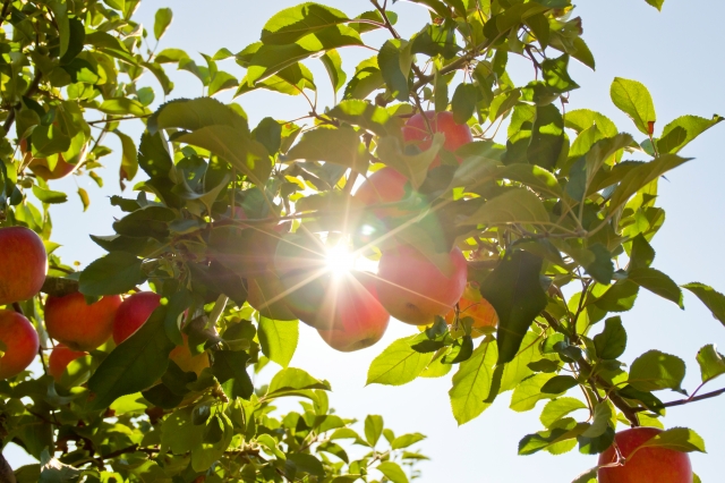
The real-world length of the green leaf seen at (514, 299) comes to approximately nine centimetres.
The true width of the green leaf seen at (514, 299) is five centimetres.
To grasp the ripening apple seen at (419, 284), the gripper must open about eight centimetres.
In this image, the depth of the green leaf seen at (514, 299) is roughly seventy-six centimetres.
